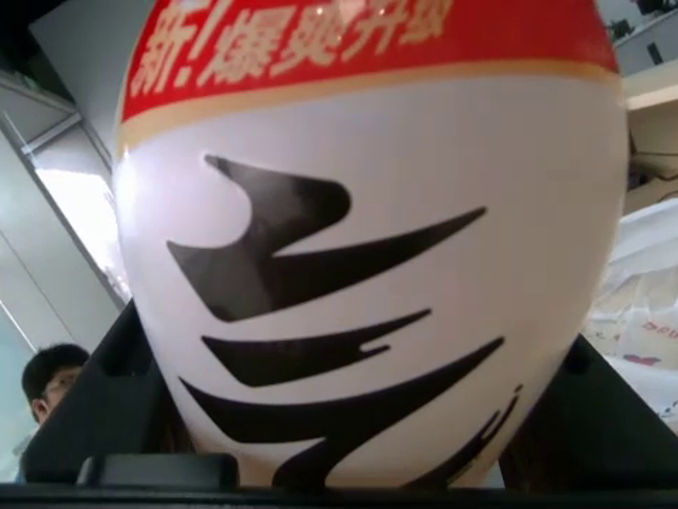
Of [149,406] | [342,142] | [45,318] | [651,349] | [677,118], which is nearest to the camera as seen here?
[342,142]

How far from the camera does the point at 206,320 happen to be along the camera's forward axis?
60 millimetres

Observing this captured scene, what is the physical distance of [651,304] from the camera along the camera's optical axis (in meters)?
0.540

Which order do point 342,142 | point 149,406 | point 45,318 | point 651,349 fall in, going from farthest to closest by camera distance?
point 45,318
point 651,349
point 149,406
point 342,142

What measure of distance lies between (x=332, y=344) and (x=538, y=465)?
0.044 metres

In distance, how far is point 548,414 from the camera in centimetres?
7.6

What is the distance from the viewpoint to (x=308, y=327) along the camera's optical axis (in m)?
0.058

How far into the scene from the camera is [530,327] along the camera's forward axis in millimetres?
63

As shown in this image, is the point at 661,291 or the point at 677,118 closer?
the point at 661,291

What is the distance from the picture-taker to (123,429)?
0.222ft

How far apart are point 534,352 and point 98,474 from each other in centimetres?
6.1

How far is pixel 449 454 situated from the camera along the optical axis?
0.070 metres

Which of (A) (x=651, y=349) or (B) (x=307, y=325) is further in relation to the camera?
(A) (x=651, y=349)

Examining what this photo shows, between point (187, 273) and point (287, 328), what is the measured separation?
1.5 centimetres

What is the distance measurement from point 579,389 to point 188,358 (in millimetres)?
63

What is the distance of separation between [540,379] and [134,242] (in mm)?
62

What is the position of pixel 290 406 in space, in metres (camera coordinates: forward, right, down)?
(0.063, -0.007, 0.021)

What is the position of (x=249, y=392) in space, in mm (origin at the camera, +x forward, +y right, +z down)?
(63, -12, 19)

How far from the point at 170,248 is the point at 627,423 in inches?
2.87

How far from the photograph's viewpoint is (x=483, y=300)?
0.059 metres

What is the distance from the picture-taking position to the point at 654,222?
0.545m

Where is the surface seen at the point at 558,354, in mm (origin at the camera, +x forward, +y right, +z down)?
(70, 32, 14)

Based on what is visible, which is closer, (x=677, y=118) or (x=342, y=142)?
(x=342, y=142)
